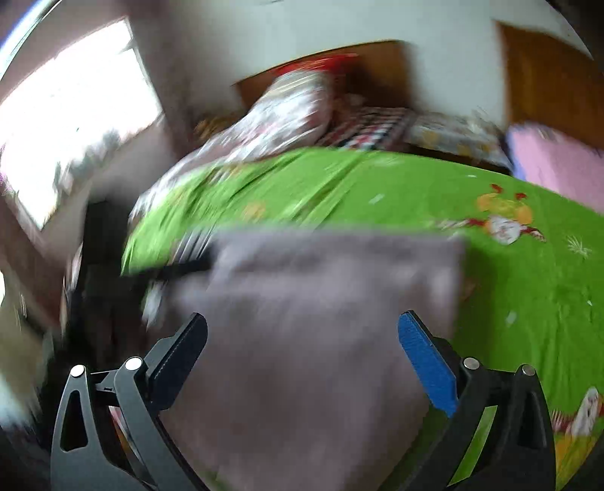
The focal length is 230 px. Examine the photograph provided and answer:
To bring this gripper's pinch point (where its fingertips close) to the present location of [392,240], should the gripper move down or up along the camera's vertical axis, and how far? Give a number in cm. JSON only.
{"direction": "up", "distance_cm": 4.5}

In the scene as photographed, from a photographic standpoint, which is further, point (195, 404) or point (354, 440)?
point (195, 404)

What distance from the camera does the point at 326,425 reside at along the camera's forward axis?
4.52 inches

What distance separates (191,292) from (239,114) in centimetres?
221.7

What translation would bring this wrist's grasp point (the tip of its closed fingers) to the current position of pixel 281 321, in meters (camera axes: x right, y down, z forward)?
(-0.019, 0.020, 0.048)

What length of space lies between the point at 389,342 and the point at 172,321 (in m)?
0.20

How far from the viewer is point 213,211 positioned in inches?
17.69

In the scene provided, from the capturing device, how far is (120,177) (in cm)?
151.1

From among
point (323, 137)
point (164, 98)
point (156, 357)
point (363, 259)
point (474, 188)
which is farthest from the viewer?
point (164, 98)

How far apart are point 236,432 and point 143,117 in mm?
2572

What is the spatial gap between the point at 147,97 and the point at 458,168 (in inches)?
102.82

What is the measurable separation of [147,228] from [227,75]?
6.378 feet

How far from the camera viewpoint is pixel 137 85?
1.41 m

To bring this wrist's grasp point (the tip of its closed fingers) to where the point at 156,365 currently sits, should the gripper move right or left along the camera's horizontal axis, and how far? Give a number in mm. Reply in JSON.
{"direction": "left", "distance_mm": 53}

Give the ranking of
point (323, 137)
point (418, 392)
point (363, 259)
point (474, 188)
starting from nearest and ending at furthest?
1. point (418, 392)
2. point (363, 259)
3. point (474, 188)
4. point (323, 137)

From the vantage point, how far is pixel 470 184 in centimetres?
29.8

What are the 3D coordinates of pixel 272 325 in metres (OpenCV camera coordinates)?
(-0.025, 0.059, 0.177)

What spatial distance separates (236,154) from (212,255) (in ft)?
3.10

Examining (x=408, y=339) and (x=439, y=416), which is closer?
(x=408, y=339)

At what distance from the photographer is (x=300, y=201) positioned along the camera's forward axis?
1.263ft

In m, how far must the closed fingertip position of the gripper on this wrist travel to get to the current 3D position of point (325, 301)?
0.06

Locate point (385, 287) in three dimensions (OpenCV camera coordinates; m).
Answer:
(0.066, 0.030, 0.180)

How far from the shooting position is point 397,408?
11.5 cm

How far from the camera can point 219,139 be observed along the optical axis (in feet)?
4.36

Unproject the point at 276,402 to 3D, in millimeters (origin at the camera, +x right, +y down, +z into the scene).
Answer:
(-18, 103, 132)

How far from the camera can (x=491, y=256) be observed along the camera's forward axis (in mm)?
201

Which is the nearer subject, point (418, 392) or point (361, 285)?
point (418, 392)
